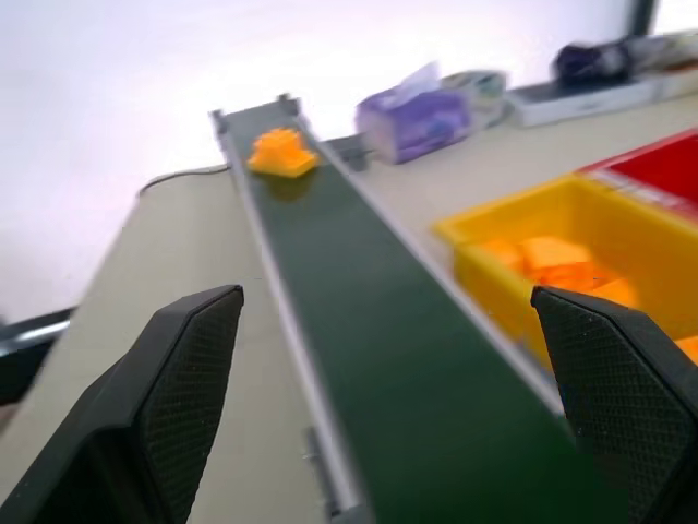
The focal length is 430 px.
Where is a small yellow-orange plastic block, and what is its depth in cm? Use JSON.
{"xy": [281, 151], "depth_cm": 39.5}
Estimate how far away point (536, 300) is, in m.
0.10
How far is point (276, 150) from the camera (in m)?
0.40
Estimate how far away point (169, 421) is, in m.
0.07
